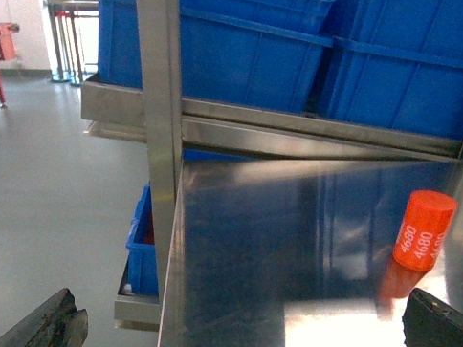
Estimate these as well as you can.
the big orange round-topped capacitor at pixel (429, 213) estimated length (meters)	0.09
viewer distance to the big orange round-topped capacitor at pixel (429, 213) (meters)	0.41
